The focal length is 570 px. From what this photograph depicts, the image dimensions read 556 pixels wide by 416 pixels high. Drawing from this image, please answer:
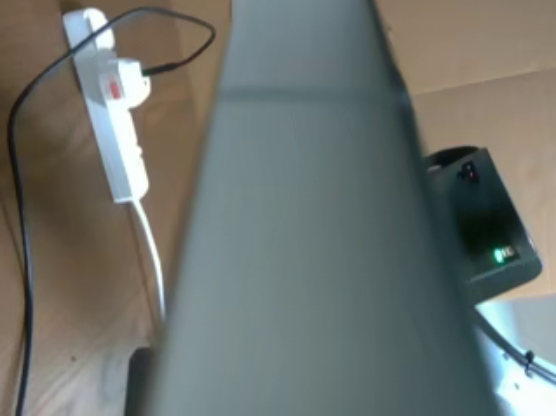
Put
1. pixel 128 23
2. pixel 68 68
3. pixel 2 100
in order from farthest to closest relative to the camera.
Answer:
pixel 128 23 > pixel 68 68 > pixel 2 100

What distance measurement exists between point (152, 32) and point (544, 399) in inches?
28.37

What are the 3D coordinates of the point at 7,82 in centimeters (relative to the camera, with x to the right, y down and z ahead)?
(-22.0, -10.2, 46.1)

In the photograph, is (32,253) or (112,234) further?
(112,234)

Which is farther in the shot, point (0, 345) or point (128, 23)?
point (128, 23)

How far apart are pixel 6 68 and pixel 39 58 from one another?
0.06 meters

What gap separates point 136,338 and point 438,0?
0.71m

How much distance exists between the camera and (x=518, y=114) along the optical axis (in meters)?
0.97

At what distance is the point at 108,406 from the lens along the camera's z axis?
54.6 centimetres

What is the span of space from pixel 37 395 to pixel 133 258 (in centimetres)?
23.3

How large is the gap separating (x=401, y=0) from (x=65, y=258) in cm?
70.5

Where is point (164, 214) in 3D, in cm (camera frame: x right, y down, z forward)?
(-15.4, 0.9, 78.4)

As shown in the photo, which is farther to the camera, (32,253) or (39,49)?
(39,49)

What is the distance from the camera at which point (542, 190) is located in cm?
100.6

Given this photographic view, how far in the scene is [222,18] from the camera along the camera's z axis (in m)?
0.99

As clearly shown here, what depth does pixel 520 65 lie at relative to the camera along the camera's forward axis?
0.94 meters

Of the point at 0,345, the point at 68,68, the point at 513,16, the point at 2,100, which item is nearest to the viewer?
the point at 0,345

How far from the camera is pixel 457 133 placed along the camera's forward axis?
0.99 m

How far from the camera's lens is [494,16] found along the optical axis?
0.92 metres

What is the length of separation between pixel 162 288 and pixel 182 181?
20.5 centimetres

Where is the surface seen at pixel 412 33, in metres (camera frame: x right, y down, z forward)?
(0.230, -0.299, 0.949)

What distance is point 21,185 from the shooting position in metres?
0.46

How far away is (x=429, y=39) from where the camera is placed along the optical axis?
0.95 metres
